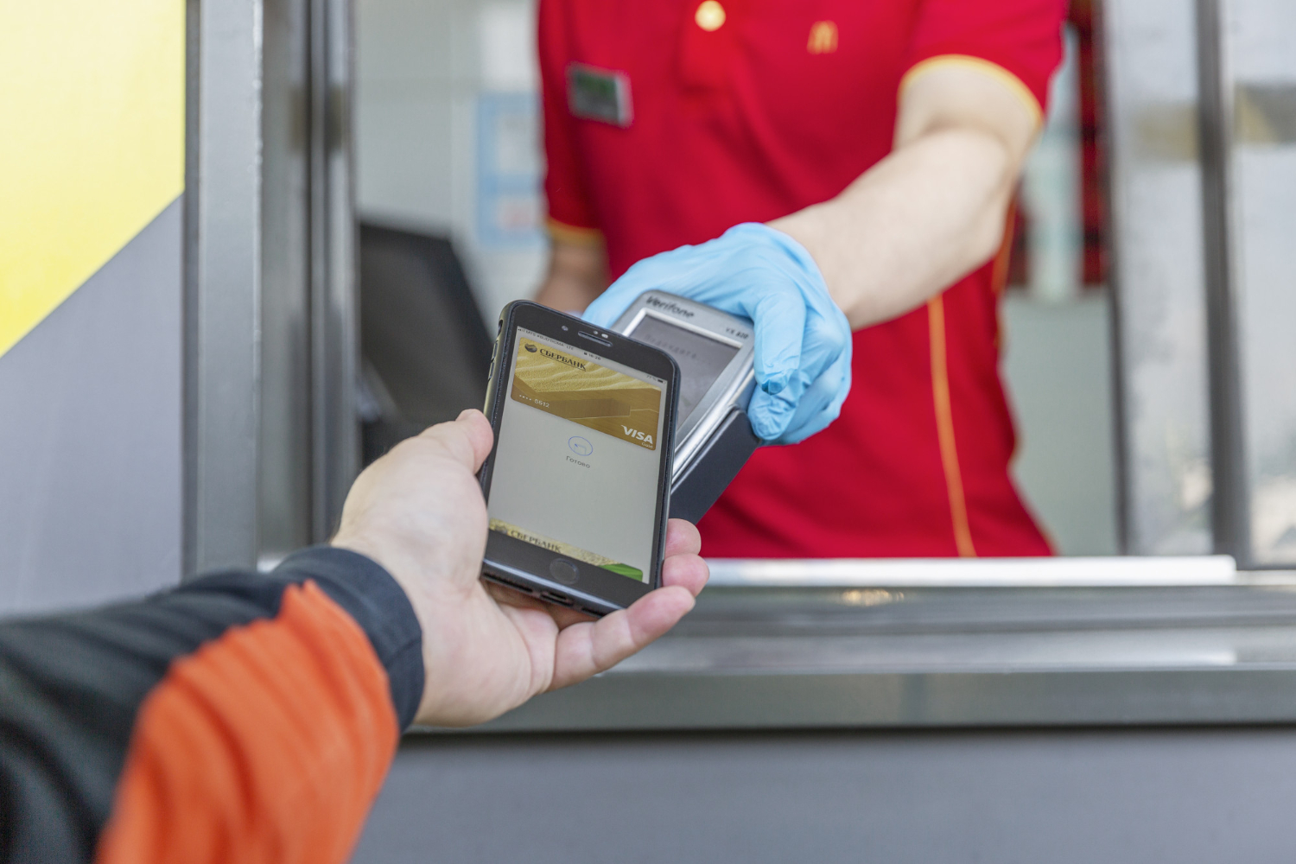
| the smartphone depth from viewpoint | 18.1 inches |
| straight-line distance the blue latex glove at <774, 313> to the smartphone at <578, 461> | 4.2 inches |
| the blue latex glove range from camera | 19.7 inches |
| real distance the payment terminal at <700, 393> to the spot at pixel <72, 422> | 11.1 inches |
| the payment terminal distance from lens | 19.6 inches |
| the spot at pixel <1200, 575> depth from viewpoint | 24.5 inches |
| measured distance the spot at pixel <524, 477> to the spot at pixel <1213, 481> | 18.0 inches |
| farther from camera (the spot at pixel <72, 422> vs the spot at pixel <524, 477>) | the spot at pixel <72, 422> |
